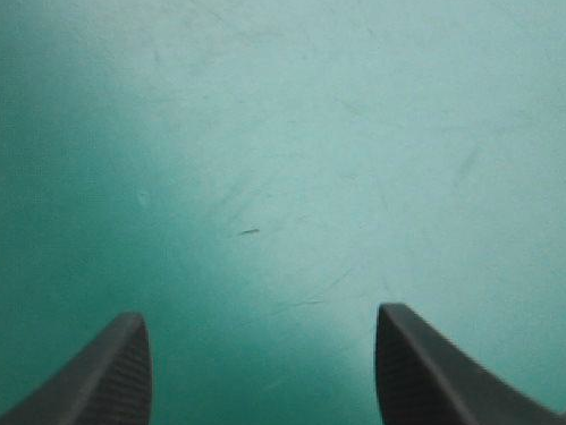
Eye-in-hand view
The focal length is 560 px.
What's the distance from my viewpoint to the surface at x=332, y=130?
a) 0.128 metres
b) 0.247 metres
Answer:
b
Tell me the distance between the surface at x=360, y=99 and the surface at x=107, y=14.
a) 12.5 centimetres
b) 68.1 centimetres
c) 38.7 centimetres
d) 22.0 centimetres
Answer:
a
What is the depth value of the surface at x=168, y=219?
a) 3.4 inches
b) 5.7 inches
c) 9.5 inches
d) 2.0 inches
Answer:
c
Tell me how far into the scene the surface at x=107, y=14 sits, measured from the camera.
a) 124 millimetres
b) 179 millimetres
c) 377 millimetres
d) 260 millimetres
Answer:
d
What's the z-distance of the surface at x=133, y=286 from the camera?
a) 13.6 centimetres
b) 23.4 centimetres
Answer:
b
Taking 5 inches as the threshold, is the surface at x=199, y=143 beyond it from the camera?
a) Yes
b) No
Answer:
a
